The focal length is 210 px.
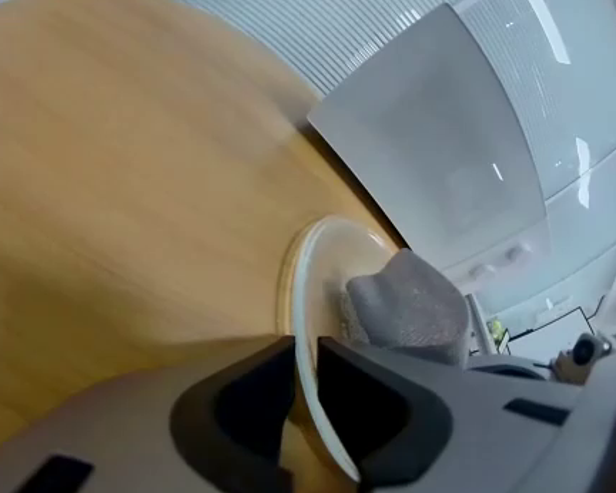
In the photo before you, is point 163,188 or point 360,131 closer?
point 163,188

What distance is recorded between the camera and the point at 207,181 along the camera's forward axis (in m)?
0.129

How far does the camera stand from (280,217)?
16.9cm

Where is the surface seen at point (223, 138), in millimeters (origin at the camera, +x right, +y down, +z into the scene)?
(-71, -90, 160)

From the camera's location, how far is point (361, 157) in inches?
11.37

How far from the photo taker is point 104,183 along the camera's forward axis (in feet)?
0.255

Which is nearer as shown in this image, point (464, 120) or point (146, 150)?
point (146, 150)

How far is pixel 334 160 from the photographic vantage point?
0.342 metres

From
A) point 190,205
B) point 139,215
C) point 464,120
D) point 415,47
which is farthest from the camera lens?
point 464,120

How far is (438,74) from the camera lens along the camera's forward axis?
0.644 ft

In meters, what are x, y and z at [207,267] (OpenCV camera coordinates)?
(-0.052, 0.011, 0.105)

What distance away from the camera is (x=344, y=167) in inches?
14.21

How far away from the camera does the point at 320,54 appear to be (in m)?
0.626

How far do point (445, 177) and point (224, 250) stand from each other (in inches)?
12.22

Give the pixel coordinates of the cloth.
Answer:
(409, 298)

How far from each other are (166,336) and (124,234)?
0.049m

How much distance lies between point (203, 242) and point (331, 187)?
0.205m

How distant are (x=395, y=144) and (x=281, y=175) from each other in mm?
176
